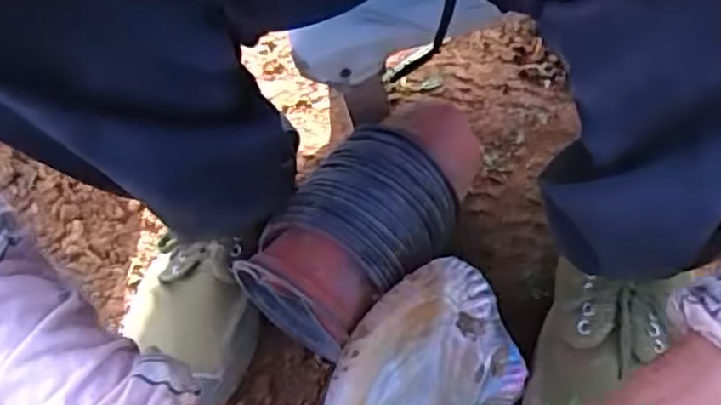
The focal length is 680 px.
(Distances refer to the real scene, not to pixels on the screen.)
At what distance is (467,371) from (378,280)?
7.7 cm

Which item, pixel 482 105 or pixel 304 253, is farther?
pixel 482 105

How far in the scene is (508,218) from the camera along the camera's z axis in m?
0.508

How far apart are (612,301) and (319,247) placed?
17.2 cm

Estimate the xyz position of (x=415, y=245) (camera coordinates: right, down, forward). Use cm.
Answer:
(3.4, 2.6, 42.0)

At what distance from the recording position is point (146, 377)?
267 millimetres

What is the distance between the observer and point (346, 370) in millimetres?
395

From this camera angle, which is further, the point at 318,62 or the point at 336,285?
the point at 318,62

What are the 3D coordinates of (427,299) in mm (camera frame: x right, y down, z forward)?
(39, 56, 393)

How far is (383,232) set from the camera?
40.7 centimetres

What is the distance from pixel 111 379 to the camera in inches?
10.42

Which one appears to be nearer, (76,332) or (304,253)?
(76,332)

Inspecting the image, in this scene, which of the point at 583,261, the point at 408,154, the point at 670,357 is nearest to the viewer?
the point at 670,357

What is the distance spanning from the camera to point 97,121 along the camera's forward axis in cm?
25.0

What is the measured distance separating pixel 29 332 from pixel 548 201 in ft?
0.906

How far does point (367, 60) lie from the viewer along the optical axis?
48.6cm

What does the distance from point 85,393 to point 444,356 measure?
0.215 meters

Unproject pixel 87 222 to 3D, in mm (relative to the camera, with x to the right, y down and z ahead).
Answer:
(-223, 16, 555)

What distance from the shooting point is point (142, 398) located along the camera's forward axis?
26.1 centimetres

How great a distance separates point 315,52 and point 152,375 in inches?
10.73

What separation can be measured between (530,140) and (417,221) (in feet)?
0.566

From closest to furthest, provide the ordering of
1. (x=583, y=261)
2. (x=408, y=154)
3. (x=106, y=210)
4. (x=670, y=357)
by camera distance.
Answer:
(x=670, y=357)
(x=583, y=261)
(x=408, y=154)
(x=106, y=210)

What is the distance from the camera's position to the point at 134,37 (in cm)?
23.6
